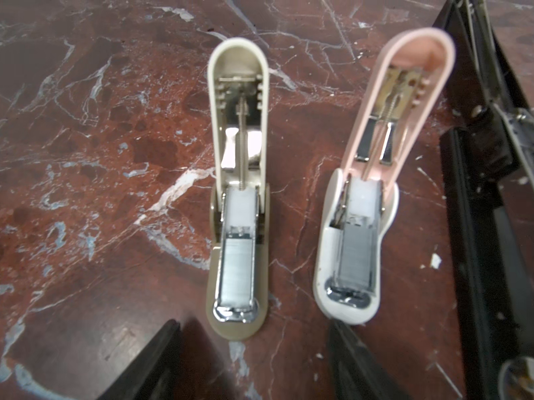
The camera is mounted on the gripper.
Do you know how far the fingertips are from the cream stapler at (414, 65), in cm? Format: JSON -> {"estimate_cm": 11.5}
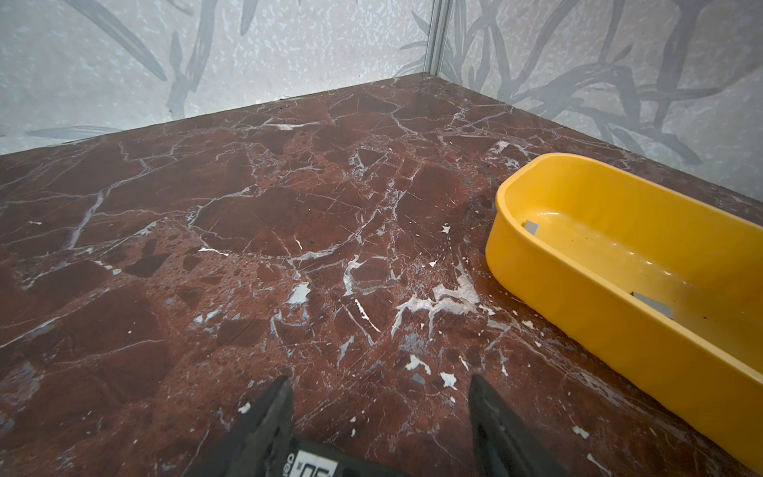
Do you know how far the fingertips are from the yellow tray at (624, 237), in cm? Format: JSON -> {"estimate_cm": 30.8}
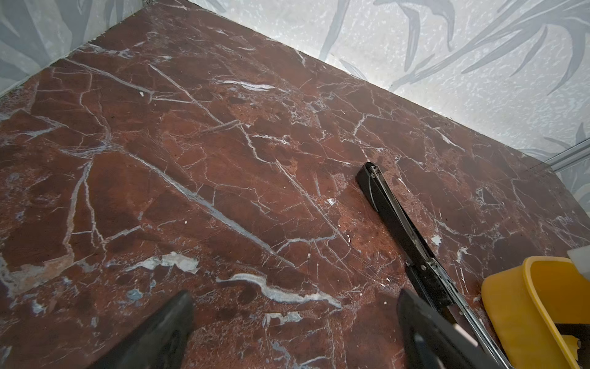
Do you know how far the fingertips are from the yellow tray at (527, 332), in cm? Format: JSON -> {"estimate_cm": 31.6}
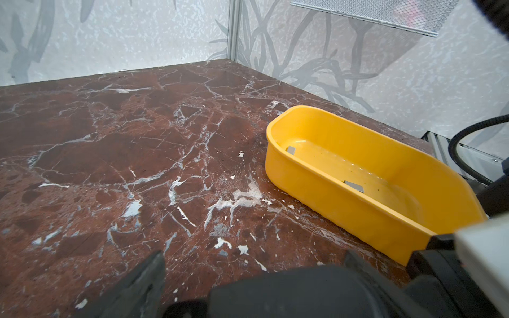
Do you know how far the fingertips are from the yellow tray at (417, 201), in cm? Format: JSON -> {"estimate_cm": 29.9}
